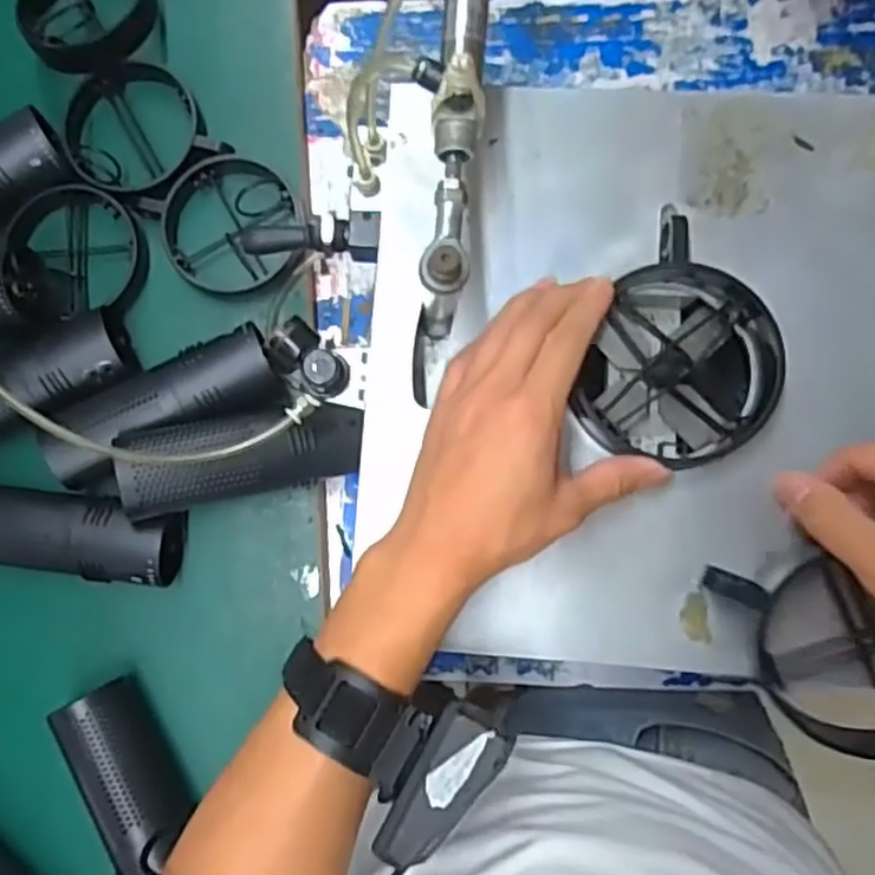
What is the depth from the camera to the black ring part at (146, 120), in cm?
57.4
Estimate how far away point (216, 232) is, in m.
0.555
